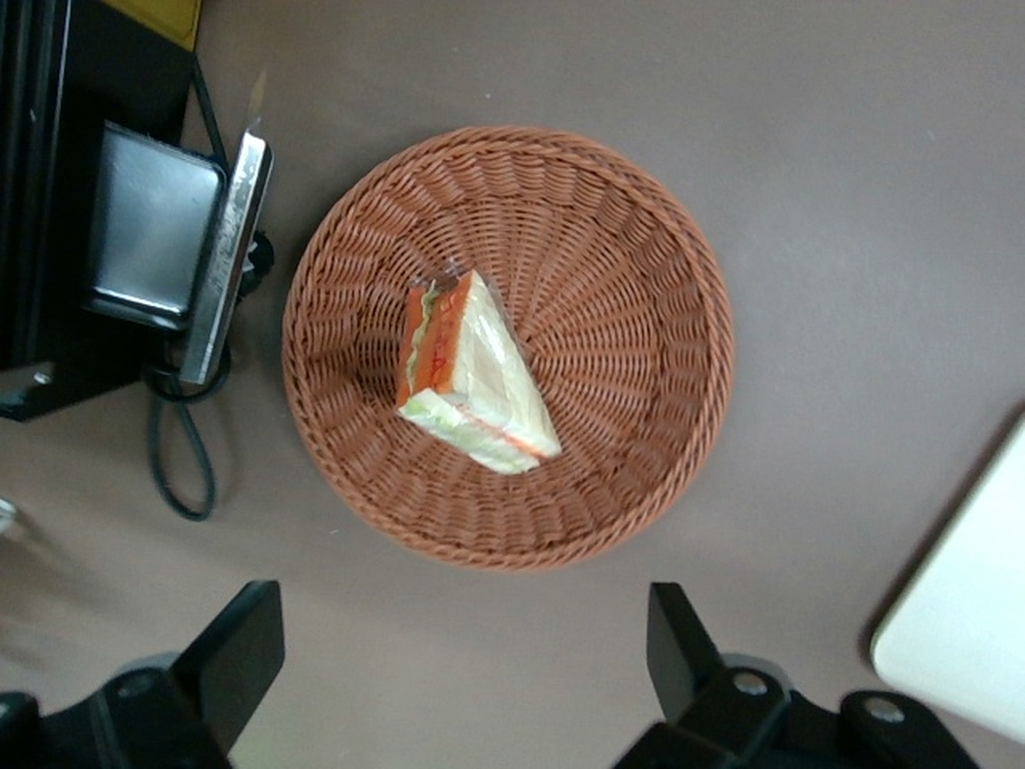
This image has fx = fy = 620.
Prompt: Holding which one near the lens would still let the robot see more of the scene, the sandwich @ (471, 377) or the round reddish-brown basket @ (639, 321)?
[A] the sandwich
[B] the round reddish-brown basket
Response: [A]

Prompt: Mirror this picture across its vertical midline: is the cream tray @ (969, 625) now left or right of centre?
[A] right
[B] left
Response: [B]

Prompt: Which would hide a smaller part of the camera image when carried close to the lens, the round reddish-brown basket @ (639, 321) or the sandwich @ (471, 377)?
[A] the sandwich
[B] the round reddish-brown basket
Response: [A]

